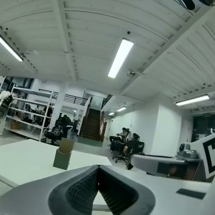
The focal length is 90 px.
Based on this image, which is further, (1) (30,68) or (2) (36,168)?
(1) (30,68)

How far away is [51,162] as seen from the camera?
40.4 centimetres

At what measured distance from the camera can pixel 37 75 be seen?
3229 mm

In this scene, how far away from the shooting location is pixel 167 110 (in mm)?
3237

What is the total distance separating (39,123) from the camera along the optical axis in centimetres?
272.5

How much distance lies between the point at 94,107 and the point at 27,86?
18.125ft

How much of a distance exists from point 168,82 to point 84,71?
9.231ft

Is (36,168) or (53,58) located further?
(53,58)

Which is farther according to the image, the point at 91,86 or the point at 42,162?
the point at 91,86

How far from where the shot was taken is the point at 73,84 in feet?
11.710

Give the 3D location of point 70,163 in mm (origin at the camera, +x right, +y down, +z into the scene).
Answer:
(-243, 373, 485)

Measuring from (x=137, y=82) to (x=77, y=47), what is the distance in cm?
216.2

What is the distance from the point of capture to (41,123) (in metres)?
2.757

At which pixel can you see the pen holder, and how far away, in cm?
(63, 157), 38.6 cm

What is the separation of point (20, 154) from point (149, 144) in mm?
3504

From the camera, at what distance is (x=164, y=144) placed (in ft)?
9.568

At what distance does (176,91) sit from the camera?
2.799 m

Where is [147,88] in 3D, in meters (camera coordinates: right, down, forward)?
(1.484, -0.738, 3.272)
